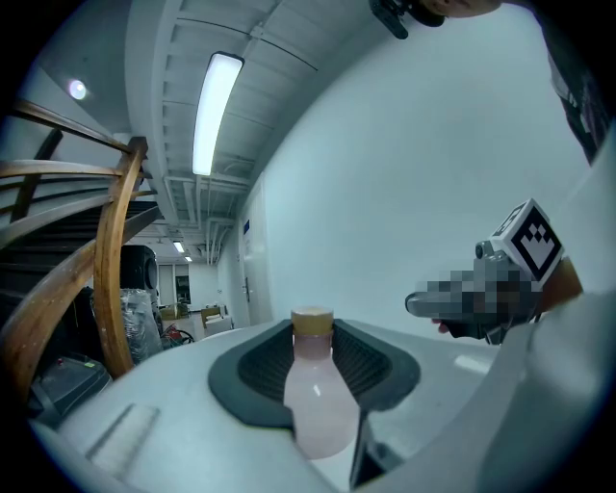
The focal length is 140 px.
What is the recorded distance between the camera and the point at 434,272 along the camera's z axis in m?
0.33

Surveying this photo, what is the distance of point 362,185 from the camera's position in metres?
0.50

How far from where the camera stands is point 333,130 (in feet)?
1.94

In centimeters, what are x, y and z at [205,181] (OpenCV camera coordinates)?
(-120.2, -75.1, 135.8)

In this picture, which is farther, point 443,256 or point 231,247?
point 231,247

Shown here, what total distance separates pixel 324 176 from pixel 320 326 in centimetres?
68.0

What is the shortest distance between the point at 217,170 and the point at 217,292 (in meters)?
3.28

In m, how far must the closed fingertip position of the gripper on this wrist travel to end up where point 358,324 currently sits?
0.49

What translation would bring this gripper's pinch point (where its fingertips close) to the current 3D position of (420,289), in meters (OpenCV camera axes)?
(0.301, 0.065, 0.244)

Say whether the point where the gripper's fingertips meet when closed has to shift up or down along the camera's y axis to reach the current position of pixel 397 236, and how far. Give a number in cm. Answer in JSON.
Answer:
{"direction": "up", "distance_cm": 8.8}

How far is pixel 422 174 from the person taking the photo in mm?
340

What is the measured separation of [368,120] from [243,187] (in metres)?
1.61

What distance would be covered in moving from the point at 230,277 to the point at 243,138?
238.8cm

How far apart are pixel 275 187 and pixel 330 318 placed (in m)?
1.11

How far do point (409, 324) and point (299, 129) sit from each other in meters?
1.16

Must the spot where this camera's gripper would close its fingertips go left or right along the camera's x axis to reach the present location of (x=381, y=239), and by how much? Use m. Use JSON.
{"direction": "right", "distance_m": 0.221}

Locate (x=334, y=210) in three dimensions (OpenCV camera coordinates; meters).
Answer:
(0.097, -0.159, 0.607)

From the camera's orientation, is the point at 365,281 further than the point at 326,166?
No

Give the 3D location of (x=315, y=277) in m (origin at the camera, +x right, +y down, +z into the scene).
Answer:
(0.017, 0.147, 0.704)

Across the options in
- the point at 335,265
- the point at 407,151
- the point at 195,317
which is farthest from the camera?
the point at 195,317

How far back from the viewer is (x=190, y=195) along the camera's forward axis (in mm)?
1489

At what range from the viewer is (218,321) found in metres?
2.78

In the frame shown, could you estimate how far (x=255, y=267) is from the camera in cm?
140.5

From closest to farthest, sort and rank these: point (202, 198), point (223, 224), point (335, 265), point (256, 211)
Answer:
point (335, 265) → point (256, 211) → point (202, 198) → point (223, 224)

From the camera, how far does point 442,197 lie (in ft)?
1.00

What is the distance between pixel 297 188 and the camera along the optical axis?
81.7 cm

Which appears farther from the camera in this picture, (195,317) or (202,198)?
(195,317)
